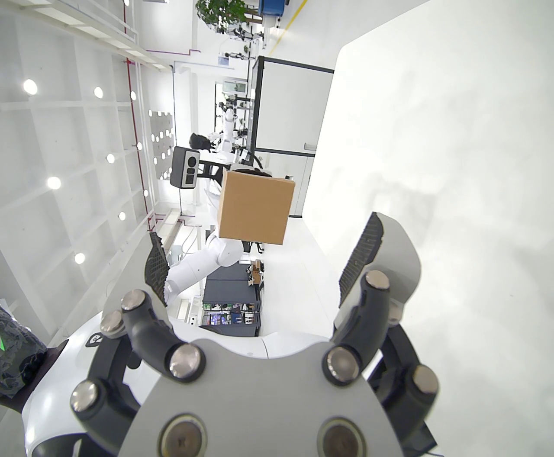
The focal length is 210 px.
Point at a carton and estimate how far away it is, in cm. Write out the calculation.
Location: (255, 208)
Opposite edges: (219, 199), (289, 213)
Size in pixels = √((289 - 219)² + (213 - 199)²) = 71 px
Real size ≈ 8.6 cm
Depth = focal length × real size / size in pixels = 210 × 8.6 / 71 = 25.4 cm
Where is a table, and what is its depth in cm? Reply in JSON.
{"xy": [433, 130], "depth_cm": 31.6}
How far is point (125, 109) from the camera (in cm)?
584.2
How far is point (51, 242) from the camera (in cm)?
416.3
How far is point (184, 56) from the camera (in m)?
6.093
